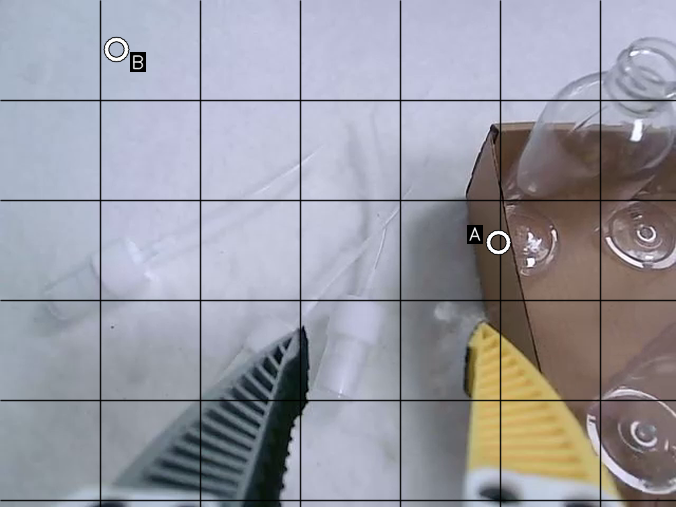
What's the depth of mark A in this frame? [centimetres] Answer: 19.4 cm
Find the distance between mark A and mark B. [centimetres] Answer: 24.8 cm
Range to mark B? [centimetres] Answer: 28.6 cm
